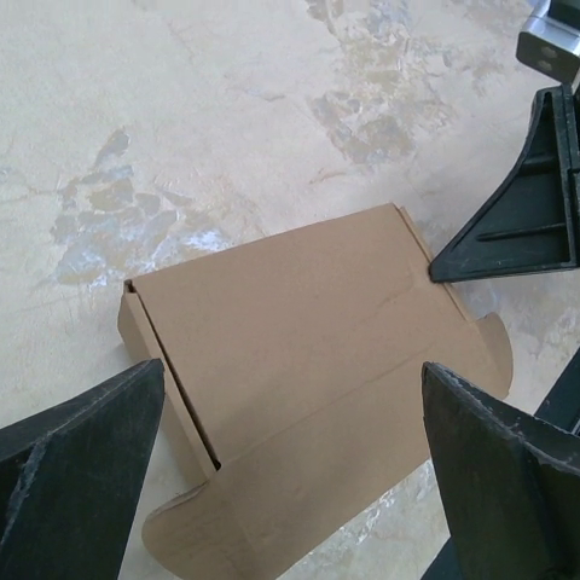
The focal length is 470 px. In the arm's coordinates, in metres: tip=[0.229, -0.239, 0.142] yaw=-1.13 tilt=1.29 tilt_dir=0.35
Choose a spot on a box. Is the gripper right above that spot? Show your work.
Box: at (294, 337)
Going straight down, the gripper lands at: (250, 411)
Gap right in the picture ≈ 0.021 m
Gap up in the picture ≈ 0.038 m
Picture right, in the arm's axes = (cos(yaw), sin(yaw)) = (cos(-1.13), sin(-1.13)) = (0.427, -0.904)
Picture up, in the arm's axes = (-sin(yaw), cos(yaw)) = (0.904, 0.427)
Move = gap right * picture right + gap up * picture up = 0.021 * (0.427, -0.904) + 0.038 * (0.904, 0.427) = (0.043, -0.003) m
New position = tip + move = (0.229, -0.239) + (0.043, -0.003) = (0.272, -0.242) m
Distance to move = sqrt(0.043^2 + (-0.003)^2) = 0.043 m
Lined up (within 0.02 m)? 0.043 >= 0.02, so no
